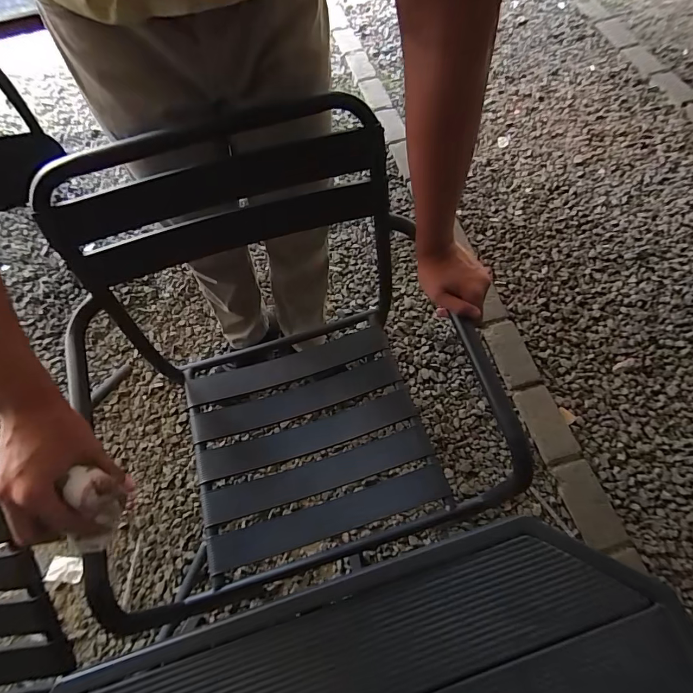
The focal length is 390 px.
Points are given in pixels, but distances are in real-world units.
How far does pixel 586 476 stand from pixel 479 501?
611 millimetres

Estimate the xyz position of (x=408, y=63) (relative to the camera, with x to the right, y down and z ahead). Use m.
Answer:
(0.058, -0.264, 0.370)

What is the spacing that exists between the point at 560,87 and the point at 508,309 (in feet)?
4.169

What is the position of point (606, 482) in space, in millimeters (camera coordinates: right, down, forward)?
(709, 372, 1078)

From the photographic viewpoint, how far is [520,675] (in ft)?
1.104

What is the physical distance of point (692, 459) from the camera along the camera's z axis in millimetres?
1110

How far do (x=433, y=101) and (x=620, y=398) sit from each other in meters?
1.154

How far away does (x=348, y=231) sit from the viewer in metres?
1.463

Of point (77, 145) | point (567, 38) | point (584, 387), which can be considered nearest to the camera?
point (584, 387)

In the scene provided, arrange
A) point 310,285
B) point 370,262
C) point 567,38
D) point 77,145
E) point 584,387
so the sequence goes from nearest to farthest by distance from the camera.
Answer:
point 310,285 < point 584,387 < point 370,262 < point 77,145 < point 567,38

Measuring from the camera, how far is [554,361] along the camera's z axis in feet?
4.070

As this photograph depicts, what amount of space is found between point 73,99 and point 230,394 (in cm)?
192.0

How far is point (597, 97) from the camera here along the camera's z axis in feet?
5.874

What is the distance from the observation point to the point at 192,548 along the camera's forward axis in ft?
3.302

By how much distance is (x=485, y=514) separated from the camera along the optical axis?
3.391 feet

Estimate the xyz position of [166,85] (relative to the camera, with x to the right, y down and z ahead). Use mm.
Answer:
(-229, -331, 501)

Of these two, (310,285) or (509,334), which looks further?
(509,334)

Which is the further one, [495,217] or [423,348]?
[495,217]

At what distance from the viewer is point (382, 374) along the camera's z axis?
757mm

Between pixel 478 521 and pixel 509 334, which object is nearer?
pixel 478 521

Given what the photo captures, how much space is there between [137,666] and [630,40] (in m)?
2.917

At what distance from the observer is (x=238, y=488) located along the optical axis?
0.678 m

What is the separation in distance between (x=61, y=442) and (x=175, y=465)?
0.763 meters
